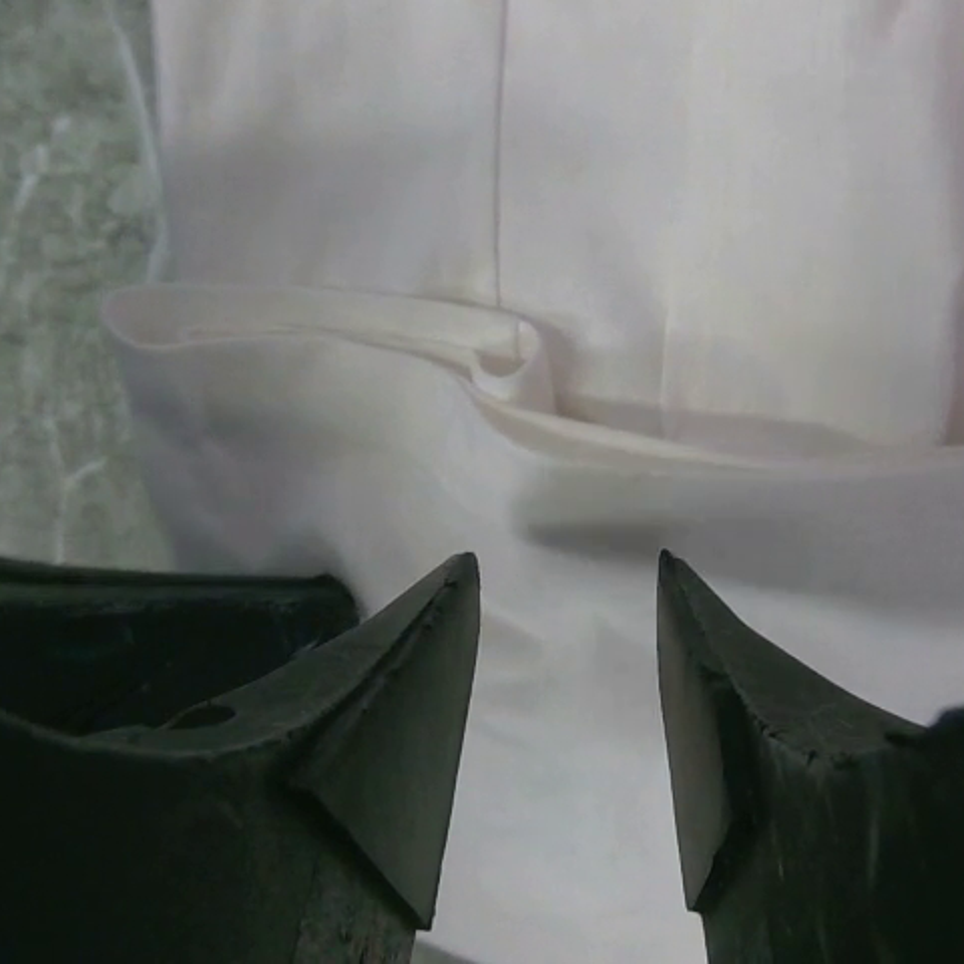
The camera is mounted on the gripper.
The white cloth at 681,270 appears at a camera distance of 161 millimeters.
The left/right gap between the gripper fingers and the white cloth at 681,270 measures 23 millimeters to the right.
